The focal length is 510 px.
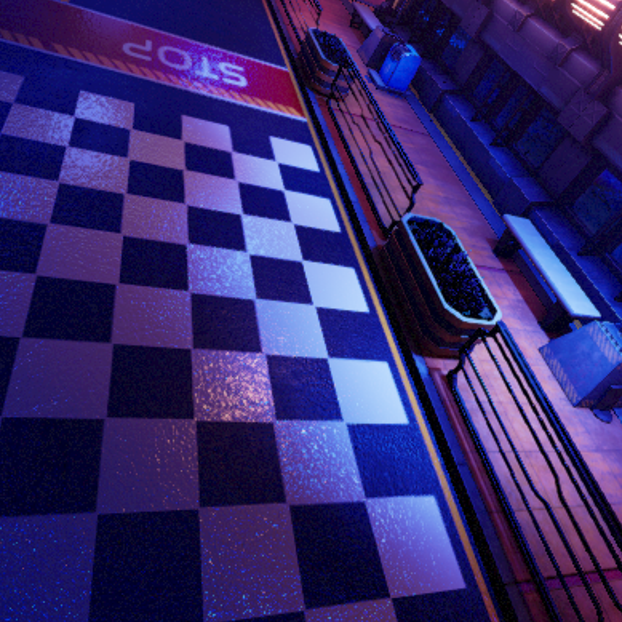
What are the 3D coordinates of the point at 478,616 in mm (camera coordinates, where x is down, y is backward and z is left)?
(2994, -5559, -1668)

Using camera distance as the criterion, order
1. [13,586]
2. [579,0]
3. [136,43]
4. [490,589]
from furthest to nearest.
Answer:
[136,43] → [579,0] → [490,589] → [13,586]

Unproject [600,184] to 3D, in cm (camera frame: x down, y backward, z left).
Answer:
(-260, -1020, -584)

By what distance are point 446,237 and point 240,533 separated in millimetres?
5368

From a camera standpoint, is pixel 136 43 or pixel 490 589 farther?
pixel 136 43

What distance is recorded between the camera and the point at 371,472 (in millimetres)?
6118

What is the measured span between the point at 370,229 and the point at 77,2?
8757 mm

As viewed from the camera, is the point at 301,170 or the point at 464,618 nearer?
the point at 464,618

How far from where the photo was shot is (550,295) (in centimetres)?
992

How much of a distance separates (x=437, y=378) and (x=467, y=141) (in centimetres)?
802

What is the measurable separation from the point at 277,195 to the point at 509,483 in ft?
18.5

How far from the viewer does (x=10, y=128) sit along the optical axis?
24.3ft

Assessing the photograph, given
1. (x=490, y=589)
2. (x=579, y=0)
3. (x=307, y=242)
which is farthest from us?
(x=579, y=0)

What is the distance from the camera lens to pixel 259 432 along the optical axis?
5.87m

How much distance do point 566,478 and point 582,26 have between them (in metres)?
8.09

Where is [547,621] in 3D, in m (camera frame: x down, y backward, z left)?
(3.06, -5.61, -2.37)

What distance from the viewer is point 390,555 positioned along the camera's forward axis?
18.3 feet

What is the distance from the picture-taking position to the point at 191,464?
5.34m

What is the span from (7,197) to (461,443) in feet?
21.8

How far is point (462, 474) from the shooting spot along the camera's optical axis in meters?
6.36

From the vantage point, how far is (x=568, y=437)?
5535mm

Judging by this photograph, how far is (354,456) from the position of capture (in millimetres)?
6157

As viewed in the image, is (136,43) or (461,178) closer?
(136,43)
